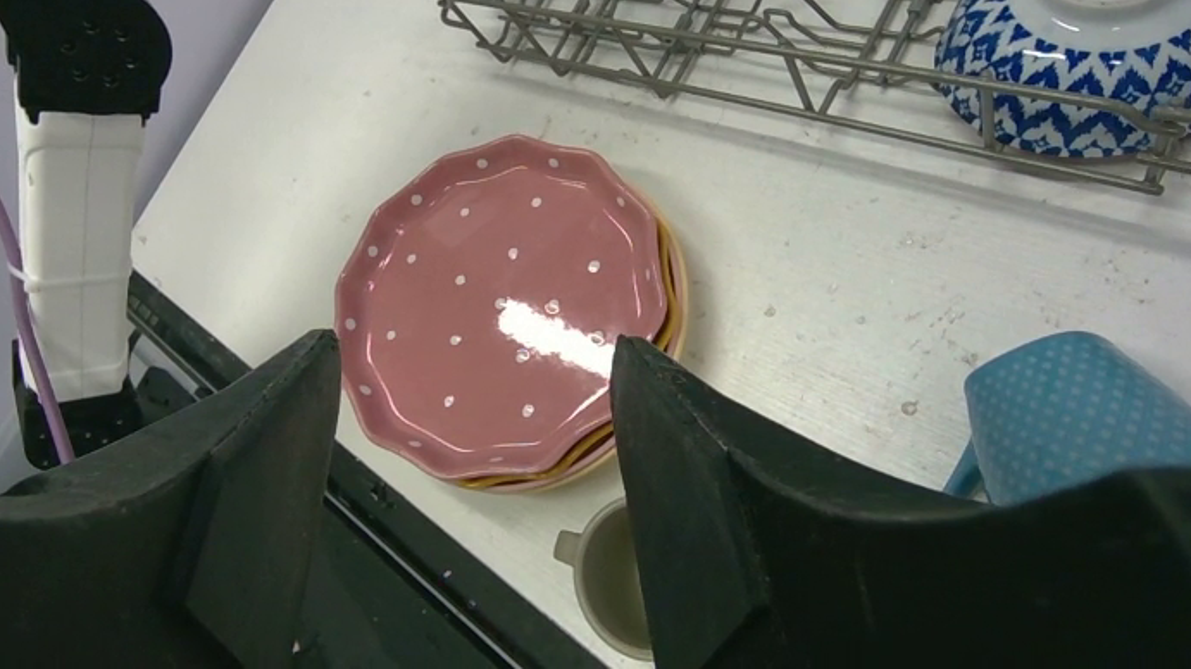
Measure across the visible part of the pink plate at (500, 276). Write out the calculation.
Real span ≈ 19.3 cm
Edges: (411, 459), (583, 150)
Span in pixels = √((583 − 411)² + (459 − 150)²) = 354 px
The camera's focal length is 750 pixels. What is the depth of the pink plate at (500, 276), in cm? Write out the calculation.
Distance from the camera = focal length × real span ÷ span in pixels = 750 × 19.3 ÷ 354 = 40.9 cm
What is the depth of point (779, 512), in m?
0.07
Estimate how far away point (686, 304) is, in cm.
38.1
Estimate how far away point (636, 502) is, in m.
0.12
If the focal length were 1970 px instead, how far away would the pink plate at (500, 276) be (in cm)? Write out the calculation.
Distance from the camera = focal length × real span ÷ span in pixels = 1970 × 19.3 ÷ 354 = 107.4 cm
